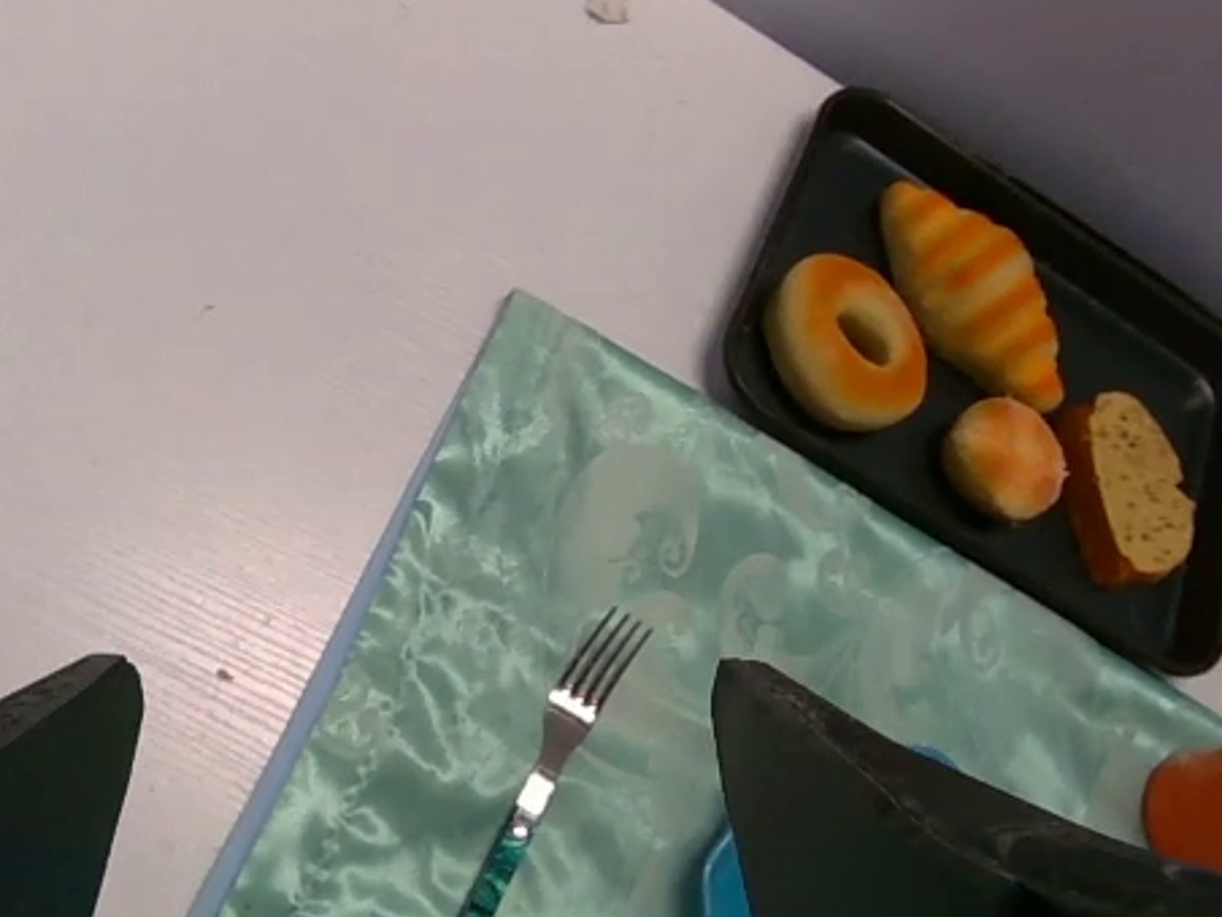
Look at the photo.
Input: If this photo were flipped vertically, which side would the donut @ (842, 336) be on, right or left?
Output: right
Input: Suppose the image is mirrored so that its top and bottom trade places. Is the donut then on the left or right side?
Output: right
